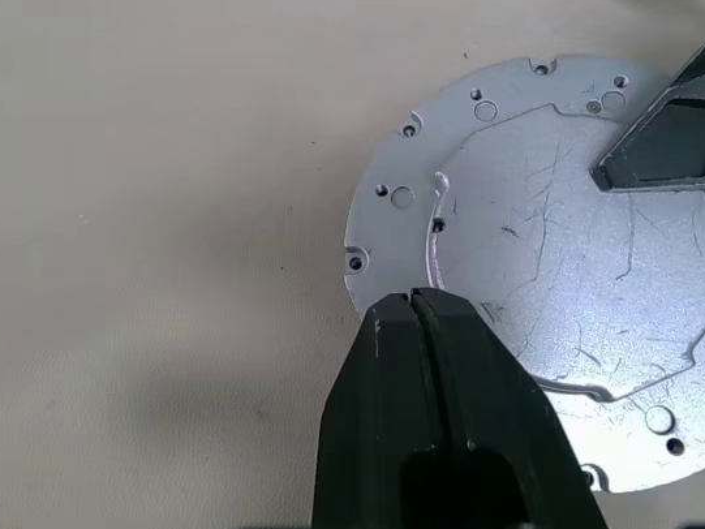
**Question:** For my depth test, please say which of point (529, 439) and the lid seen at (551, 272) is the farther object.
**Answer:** lid seen at (551, 272)

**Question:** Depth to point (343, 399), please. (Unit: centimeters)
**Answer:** 7.1

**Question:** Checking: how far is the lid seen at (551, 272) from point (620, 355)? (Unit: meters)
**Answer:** 0.022

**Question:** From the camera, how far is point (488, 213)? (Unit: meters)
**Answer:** 0.118

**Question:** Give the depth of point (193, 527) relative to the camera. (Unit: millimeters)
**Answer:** 114

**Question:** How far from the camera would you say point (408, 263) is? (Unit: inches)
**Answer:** 4.5

